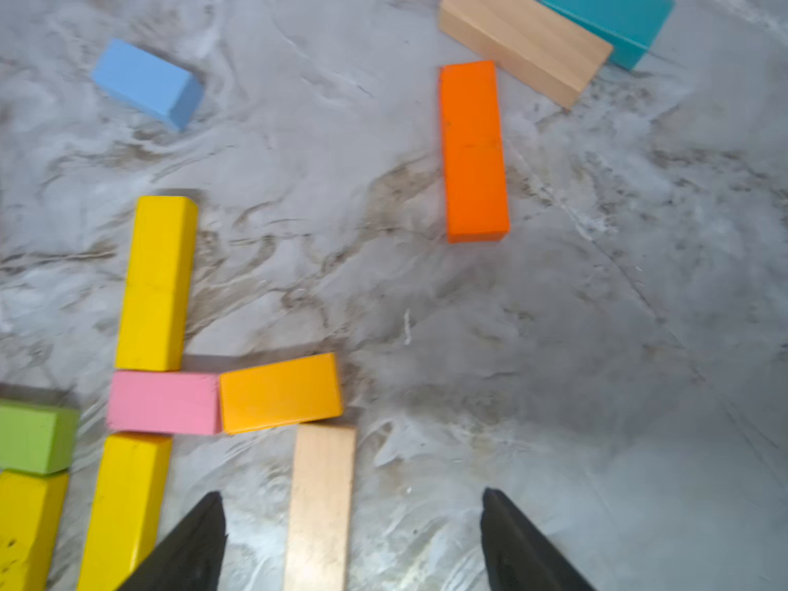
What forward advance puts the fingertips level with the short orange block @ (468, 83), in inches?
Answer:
~6.0 in
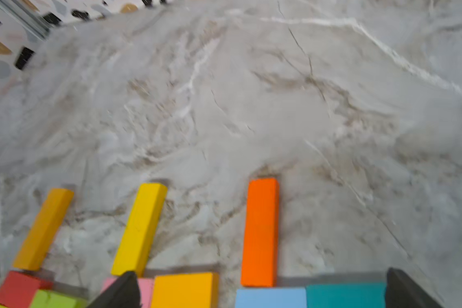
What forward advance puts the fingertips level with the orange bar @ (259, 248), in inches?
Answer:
~4.4 in
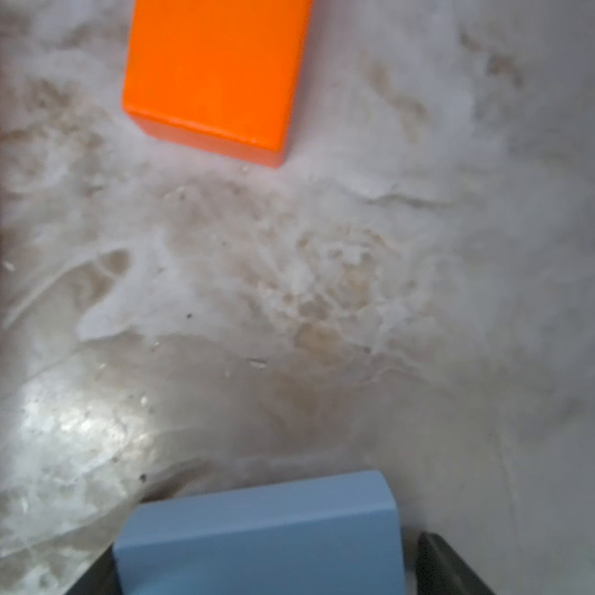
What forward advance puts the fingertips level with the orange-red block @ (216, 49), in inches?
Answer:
~0.7 in
